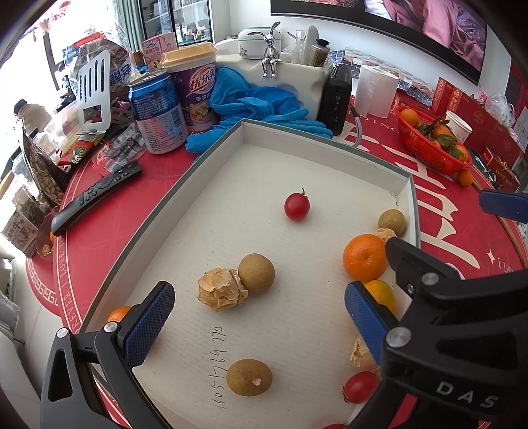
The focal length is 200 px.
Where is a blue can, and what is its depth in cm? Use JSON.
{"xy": [156, 108], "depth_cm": 18.6}
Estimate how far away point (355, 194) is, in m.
0.190
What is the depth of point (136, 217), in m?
0.186
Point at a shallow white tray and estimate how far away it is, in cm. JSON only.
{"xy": [224, 212], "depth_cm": 17.9}
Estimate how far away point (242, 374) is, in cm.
8.9
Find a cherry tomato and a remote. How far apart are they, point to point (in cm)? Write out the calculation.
Cherry tomato: at (297, 204), depth ≈ 15.9 cm
Remote: at (88, 198), depth ≈ 18.3 cm
Difference in the image plane ≈ 24.0 cm
Depth difference = 18.3 - 15.9 = 2.4 cm
Total distance = sqrt(difference in the image plane^2 + depth difference^2) = sqrt(24.0^2 + 2.4^2) = 24.1 cm
